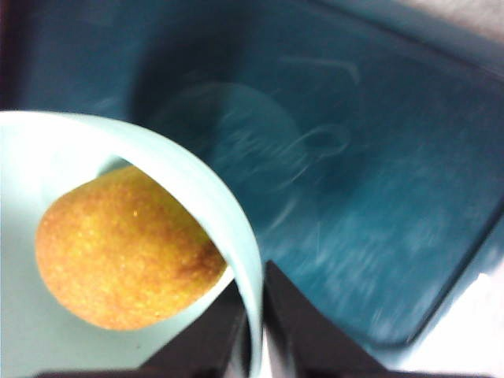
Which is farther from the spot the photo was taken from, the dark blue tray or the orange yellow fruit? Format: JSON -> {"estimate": "dark blue tray"}
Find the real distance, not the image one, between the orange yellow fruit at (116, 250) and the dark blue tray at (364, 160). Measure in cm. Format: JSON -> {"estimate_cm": 11.7}
